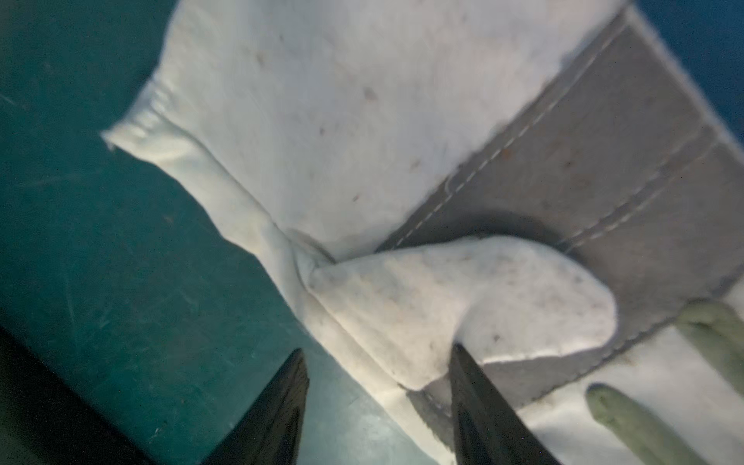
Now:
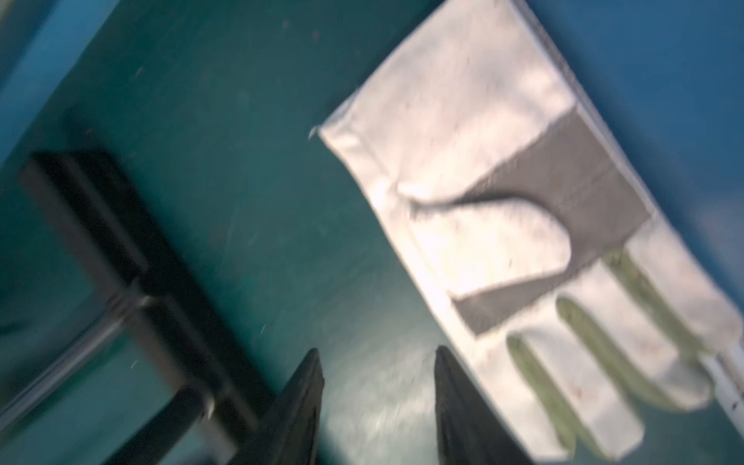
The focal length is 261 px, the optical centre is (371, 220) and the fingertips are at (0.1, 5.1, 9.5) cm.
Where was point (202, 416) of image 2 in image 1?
out of view
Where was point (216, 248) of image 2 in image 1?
[61, 333]
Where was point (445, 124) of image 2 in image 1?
[345, 91]
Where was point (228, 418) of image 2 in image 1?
out of view
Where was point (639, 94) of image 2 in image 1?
out of view
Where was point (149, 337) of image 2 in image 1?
out of view
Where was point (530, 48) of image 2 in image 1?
out of view
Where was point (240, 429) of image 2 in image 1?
out of view
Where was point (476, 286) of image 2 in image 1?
[442, 372]
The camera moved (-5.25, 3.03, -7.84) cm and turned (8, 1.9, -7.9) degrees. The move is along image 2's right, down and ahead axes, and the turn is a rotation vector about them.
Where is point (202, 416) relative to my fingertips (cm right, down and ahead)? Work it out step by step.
In image 1: out of view, so can't triangulate
Depth: about 17.4 cm
Right of the camera: about -11.3 cm
Down from the camera: about 12.3 cm
From the fingertips = (right, down, depth) - fingertips = (-11.3, 12.3, 17.4) - (0.1, 5.1, 9.5) = (-11.4, 7.2, 7.9) cm
Between the fingers? no
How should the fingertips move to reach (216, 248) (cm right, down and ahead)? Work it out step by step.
In image 1: (61, 333)
Lens distortion: small
With the camera's turn undone = (61, 333) rotated by (-8, -1.9, 7.9) degrees = (1, 335)
Shift in x = 1 - 216 = -215 px
Pixels from centre = 1 - 371 = -370 px
Depth = (focal length * move right - pixels from centre * move ahead) / shift = (261 * (-5.25) - (-370) * (-7.84)) / (-215) = (-1370.25 - 2900.8) / (-215) = -4271.05 / (-215) = 19.9 cm
Right of the camera: about -11.9 cm
Down from the camera: about 2.0 cm
From the fingertips = (right, down, depth) - fingertips = (-11.9, 2.0, 19.9) - (0.1, 5.1, 9.5) = (-12.0, -3.1, 10.4) cm
Between the fingers? no
